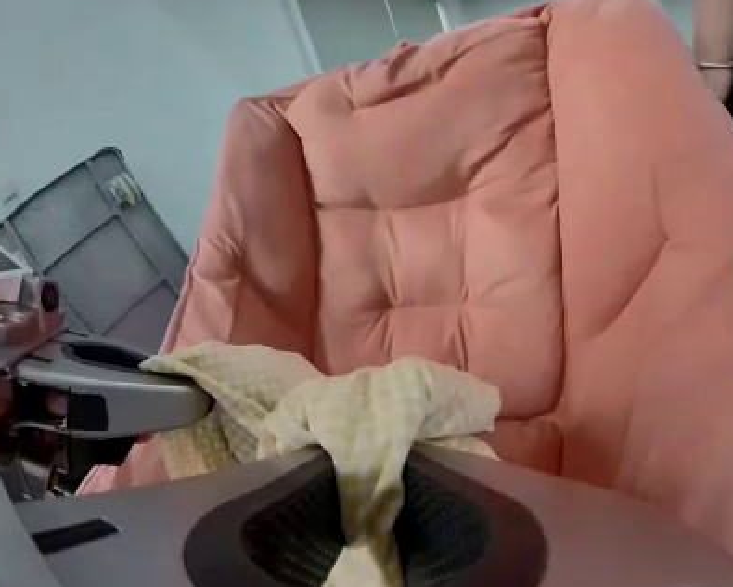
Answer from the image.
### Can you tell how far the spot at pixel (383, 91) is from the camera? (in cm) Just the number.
31.0

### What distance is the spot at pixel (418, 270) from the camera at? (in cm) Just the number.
37.8

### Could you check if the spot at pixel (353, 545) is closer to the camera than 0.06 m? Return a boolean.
False

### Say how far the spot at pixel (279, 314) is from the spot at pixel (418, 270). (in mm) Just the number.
218

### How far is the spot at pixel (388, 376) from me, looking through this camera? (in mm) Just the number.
108

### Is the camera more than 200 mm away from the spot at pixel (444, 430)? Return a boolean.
False

